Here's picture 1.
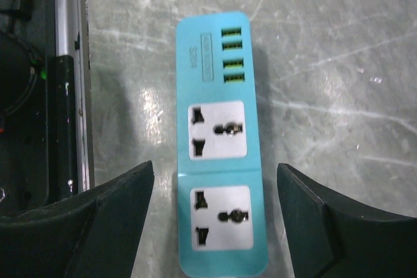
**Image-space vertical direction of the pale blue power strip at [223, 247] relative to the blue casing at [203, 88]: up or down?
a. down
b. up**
a. down

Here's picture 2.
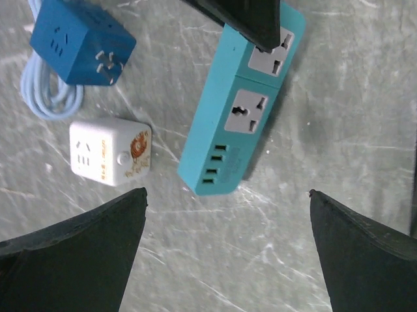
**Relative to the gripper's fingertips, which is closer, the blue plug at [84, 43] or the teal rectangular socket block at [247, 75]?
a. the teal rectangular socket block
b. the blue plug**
a. the teal rectangular socket block

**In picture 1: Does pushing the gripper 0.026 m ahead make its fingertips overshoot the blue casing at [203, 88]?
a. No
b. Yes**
a. No

